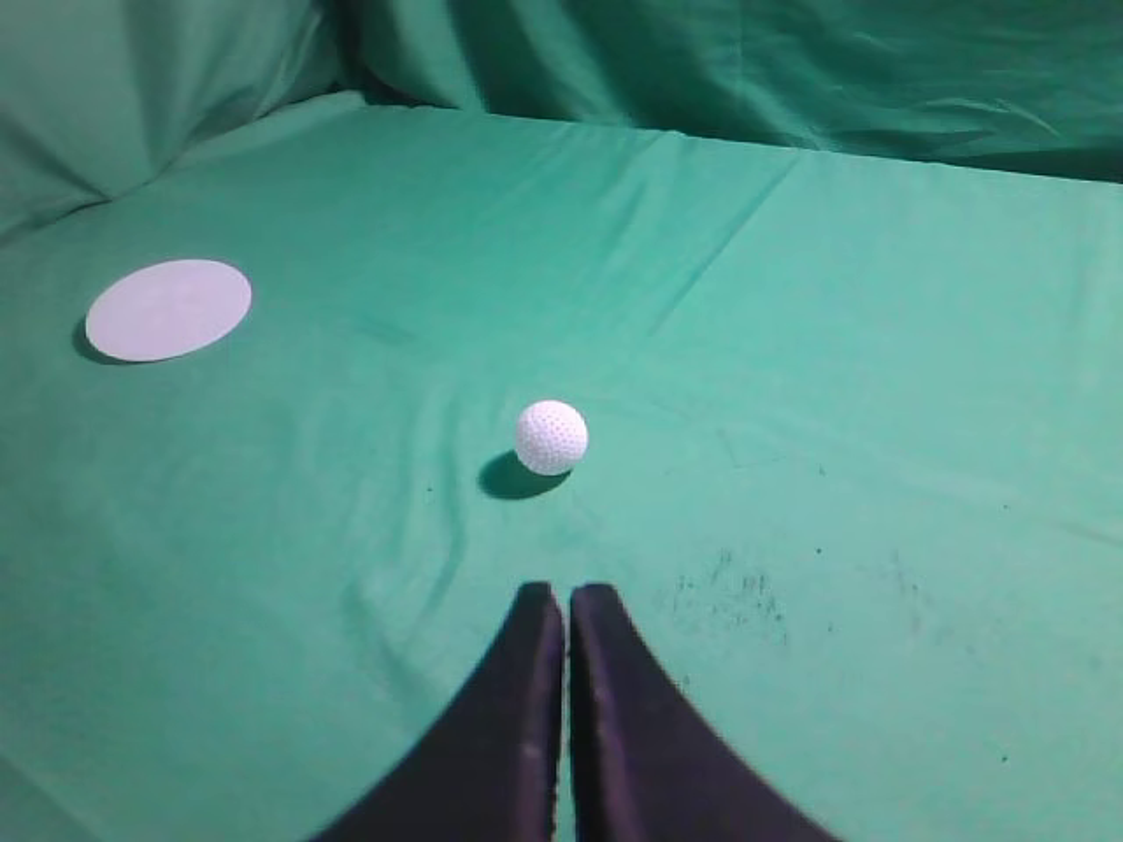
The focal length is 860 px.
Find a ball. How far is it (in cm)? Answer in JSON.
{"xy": [548, 437], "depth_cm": 44.1}
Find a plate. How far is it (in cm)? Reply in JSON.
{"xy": [169, 311], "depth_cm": 65.8}
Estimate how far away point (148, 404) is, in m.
0.573
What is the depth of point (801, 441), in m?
0.466
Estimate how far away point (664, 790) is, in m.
0.071
